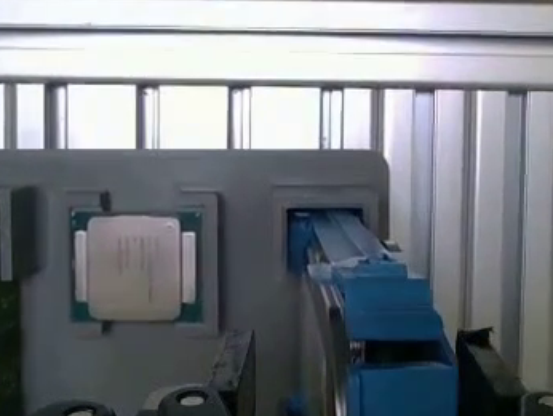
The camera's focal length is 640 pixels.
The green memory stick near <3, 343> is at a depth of twenty-seven centimetres.
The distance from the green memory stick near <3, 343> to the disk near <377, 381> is nineteen centimetres.
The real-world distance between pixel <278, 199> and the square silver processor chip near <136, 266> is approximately six centimetres.
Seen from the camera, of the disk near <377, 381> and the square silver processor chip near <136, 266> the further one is the square silver processor chip.
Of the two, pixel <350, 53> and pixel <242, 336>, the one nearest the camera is pixel <242, 336>.
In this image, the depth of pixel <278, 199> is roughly twenty-six centimetres.
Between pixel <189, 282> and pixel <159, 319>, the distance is two centimetres.
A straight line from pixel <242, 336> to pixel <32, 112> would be seventeen centimetres long.
